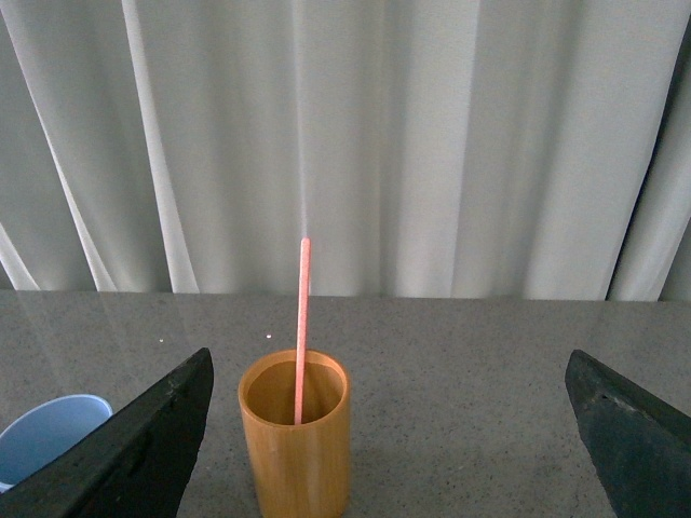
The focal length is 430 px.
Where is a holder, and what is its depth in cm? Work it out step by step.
Pixel: (296, 441)
Endpoints: (244, 433), (349, 433)
Span in the image = 349 − 244 = 105 px
Actual span ≈ 7.5 cm
Distance = focal length × actual span ÷ span in the image = 430 × 7.5 ÷ 105 = 30.7 cm
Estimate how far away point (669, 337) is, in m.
0.555
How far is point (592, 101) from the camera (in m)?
0.497
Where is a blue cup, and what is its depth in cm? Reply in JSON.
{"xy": [49, 437], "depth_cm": 33.5}
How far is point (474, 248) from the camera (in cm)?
59.8
